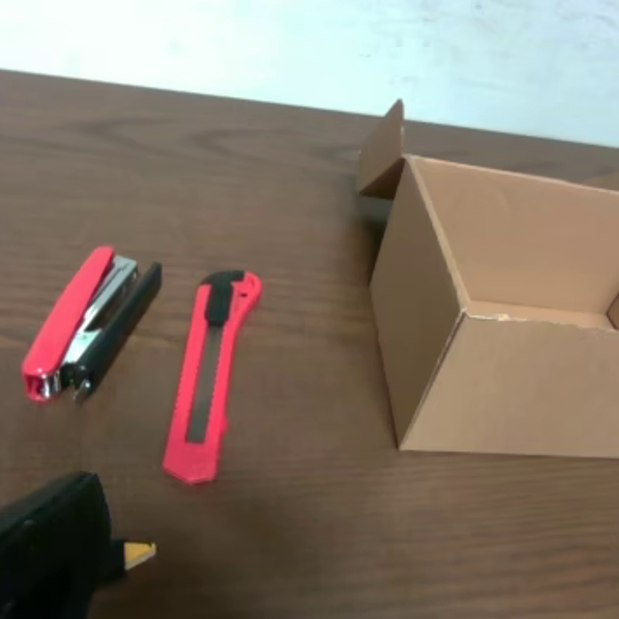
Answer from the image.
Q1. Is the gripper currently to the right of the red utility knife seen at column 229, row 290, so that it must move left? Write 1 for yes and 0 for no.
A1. 1

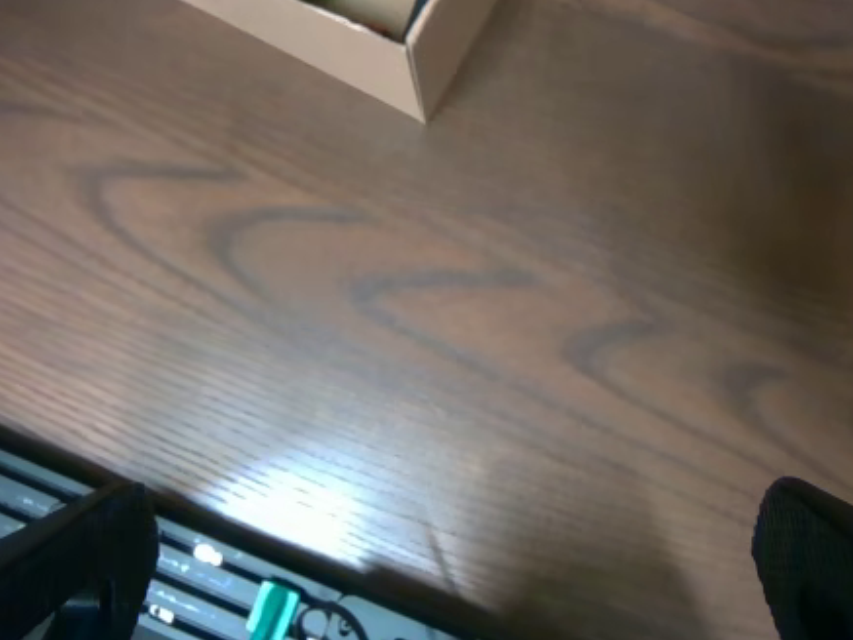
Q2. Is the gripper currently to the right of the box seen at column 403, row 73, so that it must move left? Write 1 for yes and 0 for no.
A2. 1

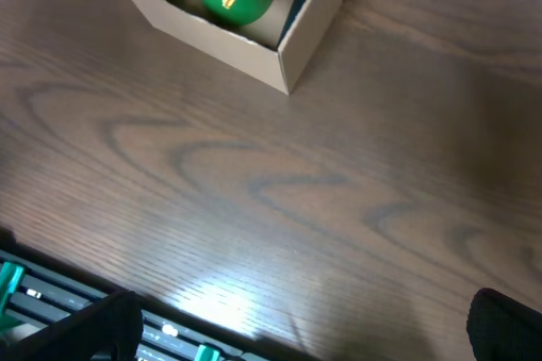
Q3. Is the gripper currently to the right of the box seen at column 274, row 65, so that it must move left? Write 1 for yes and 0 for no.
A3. 1

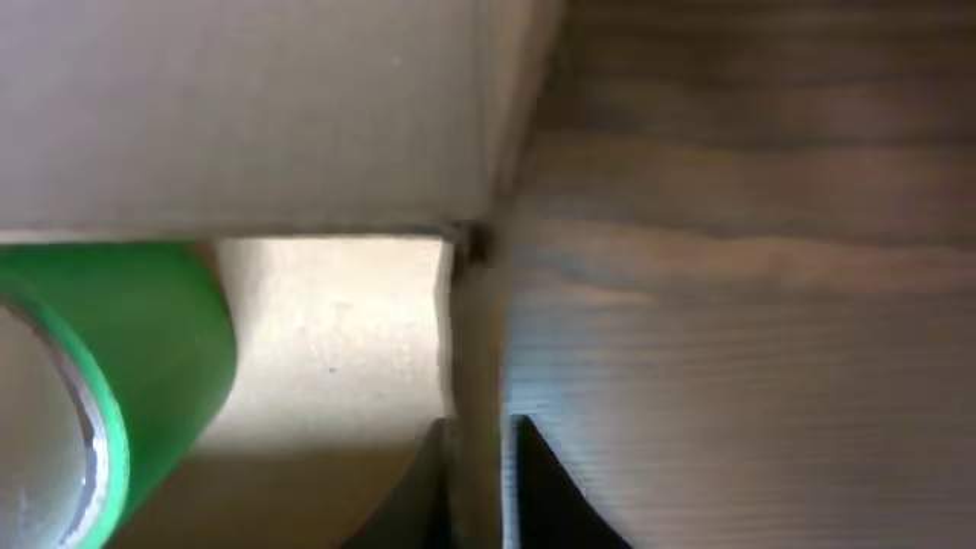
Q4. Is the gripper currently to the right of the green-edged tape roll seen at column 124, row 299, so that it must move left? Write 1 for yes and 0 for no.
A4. 1

